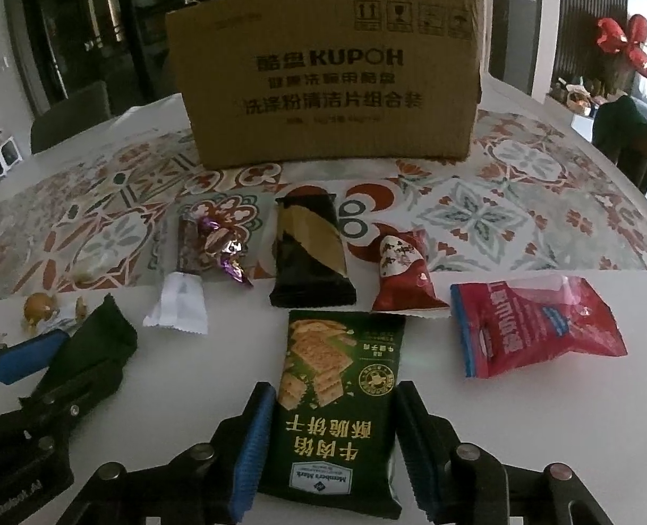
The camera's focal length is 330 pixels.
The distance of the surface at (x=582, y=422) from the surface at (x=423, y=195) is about 17.0 centimeters.
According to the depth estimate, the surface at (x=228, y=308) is 16.1 centimeters from the camera.
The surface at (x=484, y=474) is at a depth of 5.7 centimeters.
